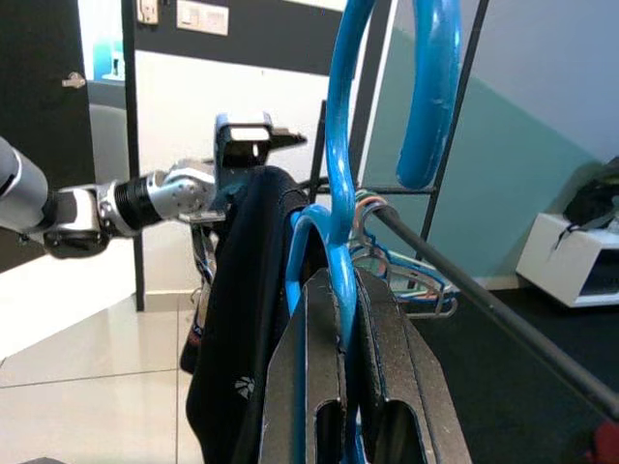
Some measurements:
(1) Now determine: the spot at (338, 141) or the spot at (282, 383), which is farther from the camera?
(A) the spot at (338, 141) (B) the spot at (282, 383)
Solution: A
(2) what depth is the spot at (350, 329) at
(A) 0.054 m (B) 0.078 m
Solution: B
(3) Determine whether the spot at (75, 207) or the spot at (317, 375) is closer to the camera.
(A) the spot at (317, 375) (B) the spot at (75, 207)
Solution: A
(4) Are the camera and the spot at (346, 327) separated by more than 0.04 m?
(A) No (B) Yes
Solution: B
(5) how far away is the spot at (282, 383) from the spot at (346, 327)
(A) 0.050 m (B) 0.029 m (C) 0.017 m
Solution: C
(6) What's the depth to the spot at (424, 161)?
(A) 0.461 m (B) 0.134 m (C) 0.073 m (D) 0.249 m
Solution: C
